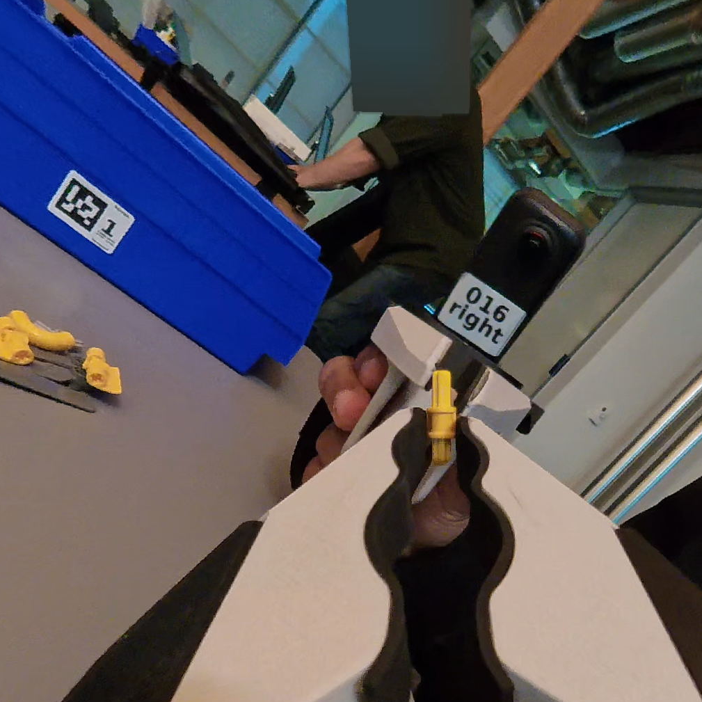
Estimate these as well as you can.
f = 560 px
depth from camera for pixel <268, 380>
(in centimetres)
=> 49.0 centimetres
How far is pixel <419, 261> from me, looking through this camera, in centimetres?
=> 202.6 centimetres
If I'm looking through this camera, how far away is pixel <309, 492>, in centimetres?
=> 10.3 centimetres
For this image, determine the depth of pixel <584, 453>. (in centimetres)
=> 306.7 centimetres
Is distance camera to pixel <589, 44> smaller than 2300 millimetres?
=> No
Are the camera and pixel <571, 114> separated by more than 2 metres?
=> Yes
